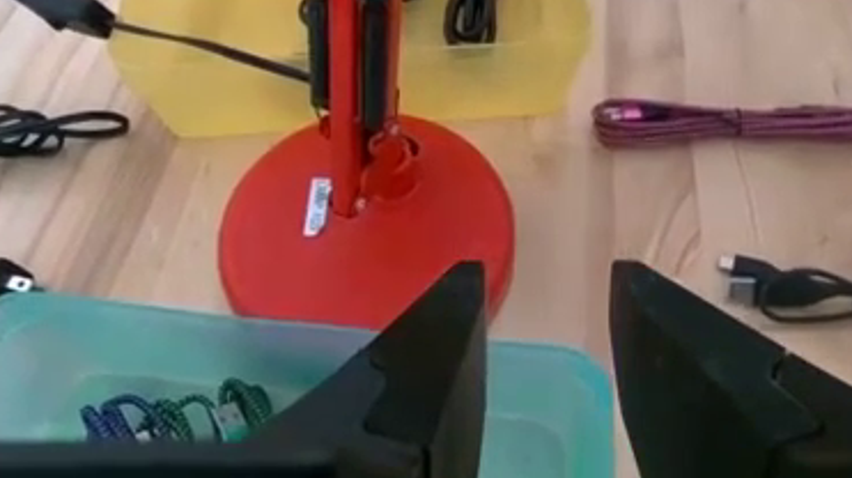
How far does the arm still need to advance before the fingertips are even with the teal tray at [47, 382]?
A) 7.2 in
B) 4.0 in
A) 7.2 in
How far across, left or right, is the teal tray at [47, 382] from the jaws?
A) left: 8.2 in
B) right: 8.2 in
A) left: 8.2 in
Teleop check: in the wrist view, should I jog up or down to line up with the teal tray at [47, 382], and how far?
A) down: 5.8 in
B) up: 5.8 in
A) down: 5.8 in
